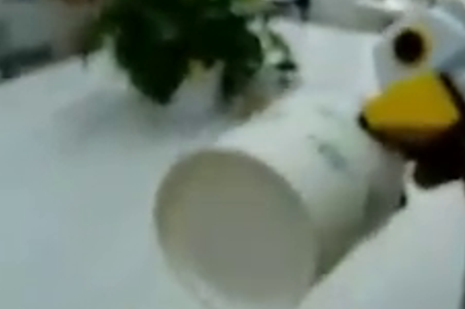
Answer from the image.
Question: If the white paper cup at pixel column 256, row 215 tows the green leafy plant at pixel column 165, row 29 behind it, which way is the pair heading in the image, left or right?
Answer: Right

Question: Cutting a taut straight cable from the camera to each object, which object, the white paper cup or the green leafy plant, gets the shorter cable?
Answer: The white paper cup

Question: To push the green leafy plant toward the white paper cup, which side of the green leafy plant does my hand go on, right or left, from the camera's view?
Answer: Left

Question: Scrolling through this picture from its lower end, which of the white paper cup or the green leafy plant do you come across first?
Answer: The white paper cup

